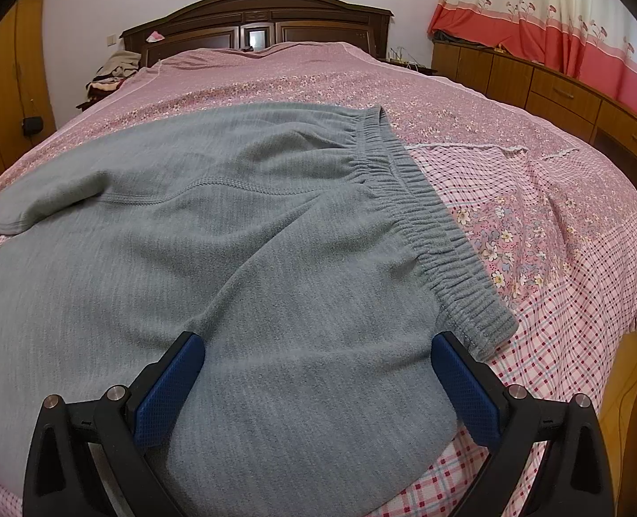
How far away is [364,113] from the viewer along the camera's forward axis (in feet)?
0.797

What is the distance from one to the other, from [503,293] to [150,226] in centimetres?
18.2

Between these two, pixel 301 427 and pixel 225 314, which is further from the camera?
pixel 225 314

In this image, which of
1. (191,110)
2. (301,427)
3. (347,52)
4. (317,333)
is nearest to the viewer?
(301,427)

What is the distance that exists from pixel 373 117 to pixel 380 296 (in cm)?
19.6

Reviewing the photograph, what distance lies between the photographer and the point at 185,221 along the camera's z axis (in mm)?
124

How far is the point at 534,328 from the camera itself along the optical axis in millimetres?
98

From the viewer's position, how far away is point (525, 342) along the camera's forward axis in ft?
0.308

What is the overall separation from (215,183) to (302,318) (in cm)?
9.3

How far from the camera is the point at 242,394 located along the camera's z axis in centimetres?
7.5

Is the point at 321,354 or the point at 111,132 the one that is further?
the point at 111,132

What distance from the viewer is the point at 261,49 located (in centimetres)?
145.0

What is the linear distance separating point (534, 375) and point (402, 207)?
11.1 cm

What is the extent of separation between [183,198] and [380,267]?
109 millimetres

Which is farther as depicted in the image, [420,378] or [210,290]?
[210,290]

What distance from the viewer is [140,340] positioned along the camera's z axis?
85 millimetres

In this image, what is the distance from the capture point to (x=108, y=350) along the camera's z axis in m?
0.079

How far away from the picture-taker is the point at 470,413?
61 millimetres

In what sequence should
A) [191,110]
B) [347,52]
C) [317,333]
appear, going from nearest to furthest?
1. [317,333]
2. [191,110]
3. [347,52]

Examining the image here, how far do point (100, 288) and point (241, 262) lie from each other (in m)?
0.072

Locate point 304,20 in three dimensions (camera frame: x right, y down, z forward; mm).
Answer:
(-99, -1741, 1395)

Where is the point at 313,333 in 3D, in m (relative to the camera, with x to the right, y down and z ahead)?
(-0.002, 0.026, 0.092)

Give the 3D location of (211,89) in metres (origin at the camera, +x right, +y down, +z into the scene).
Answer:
(-0.153, -0.240, 0.309)
